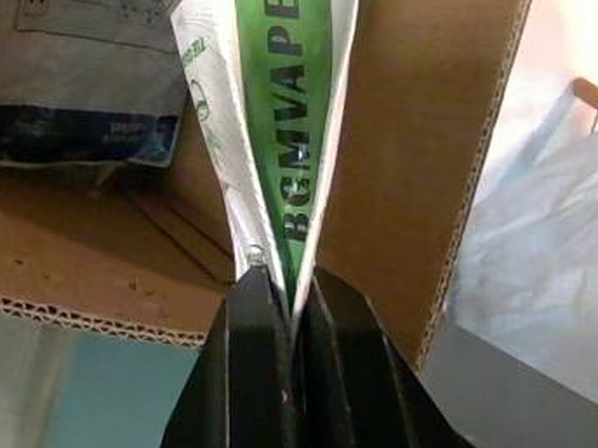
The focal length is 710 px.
real distance point (x=219, y=46) to point (x=291, y=403) (mm): 60
point (x=374, y=436) to point (x=536, y=327) straight line (mm): 537
depth of point (x=219, y=46) (mm): 110
depth at point (x=536, y=327) (mm): 577
depth reading for point (x=138, y=120) (mm): 503
